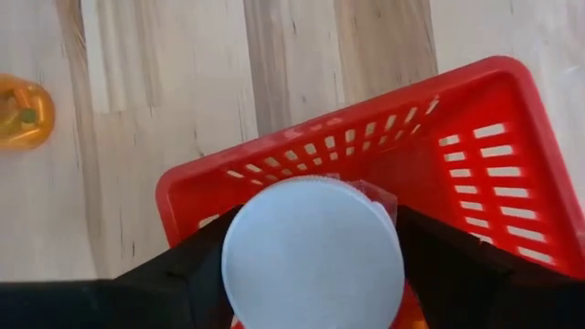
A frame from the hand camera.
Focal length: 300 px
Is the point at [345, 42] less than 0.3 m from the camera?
Yes.

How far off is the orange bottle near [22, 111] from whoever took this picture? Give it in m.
The depth is 0.148 m.

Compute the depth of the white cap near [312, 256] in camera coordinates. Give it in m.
It's roughly 0.070 m from the lens.

